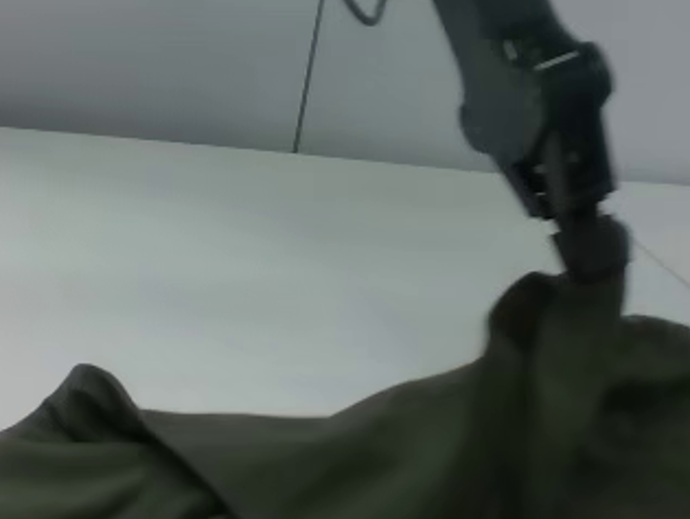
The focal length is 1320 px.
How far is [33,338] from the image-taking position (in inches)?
23.16

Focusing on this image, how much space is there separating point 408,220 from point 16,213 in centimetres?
23.9

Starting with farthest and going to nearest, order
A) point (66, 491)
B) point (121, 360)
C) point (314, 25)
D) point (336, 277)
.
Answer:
point (314, 25), point (336, 277), point (121, 360), point (66, 491)

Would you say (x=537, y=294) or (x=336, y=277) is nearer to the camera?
(x=537, y=294)

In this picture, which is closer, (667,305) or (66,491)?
(66,491)

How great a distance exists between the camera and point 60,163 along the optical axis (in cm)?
80.2

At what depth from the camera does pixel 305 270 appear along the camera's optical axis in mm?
714

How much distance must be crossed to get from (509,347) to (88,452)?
15.6 cm

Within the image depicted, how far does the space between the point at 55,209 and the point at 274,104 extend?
211 mm

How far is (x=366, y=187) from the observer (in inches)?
33.85

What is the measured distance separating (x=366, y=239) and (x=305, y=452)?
288mm

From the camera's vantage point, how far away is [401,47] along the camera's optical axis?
0.891 metres

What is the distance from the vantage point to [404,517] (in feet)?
1.556

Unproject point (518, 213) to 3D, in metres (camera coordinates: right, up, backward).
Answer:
(0.112, 0.030, -0.868)

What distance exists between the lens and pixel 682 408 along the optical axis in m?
0.618

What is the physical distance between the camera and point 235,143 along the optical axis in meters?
0.897

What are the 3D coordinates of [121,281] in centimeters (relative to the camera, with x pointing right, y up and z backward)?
(-11.2, -1.1, -66.1)

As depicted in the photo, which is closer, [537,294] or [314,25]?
[537,294]

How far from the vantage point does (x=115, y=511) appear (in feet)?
1.514

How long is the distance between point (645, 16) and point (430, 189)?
200 mm

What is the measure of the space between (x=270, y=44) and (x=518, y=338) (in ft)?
1.438

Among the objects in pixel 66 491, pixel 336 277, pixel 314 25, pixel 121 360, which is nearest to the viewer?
pixel 66 491

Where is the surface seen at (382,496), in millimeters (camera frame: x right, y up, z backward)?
(13, -85, -486)
